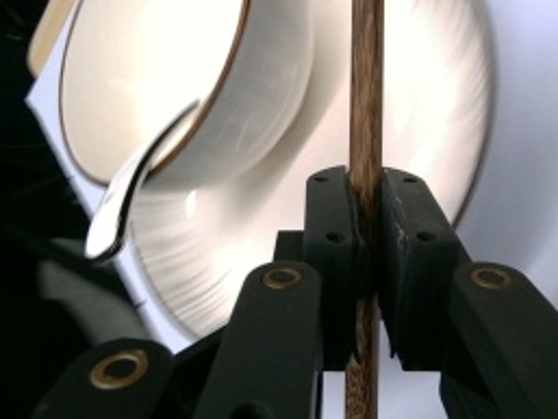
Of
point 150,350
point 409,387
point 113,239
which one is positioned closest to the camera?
point 150,350

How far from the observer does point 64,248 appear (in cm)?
123.8

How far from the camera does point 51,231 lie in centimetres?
128.3

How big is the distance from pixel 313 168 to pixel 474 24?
0.280 feet

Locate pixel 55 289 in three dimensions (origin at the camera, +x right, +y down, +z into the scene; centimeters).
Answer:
(-57.8, 21.0, 129.8)

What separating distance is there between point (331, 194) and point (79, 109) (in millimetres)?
149

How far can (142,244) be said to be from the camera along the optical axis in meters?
0.235

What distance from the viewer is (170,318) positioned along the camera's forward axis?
203 mm

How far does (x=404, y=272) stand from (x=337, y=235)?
13 millimetres

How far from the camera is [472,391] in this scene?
2.65 inches

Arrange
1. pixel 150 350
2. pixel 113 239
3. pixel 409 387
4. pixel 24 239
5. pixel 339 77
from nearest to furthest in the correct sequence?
pixel 150 350
pixel 113 239
pixel 409 387
pixel 339 77
pixel 24 239

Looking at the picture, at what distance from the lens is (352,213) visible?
3.52 inches

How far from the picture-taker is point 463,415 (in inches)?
2.79

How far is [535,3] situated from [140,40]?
0.532ft

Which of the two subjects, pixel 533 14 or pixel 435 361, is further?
pixel 533 14

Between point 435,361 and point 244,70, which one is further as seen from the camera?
point 244,70

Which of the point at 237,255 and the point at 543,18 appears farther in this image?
the point at 237,255

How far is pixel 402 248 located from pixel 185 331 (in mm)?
136

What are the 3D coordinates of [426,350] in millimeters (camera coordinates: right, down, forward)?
(26, 25, 80)

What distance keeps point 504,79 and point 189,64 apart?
5.19 inches

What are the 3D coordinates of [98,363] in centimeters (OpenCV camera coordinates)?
(-2.3, 2.0, 6.3)

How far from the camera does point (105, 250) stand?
0.137 meters

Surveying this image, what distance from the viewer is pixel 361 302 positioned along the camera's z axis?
0.309 ft
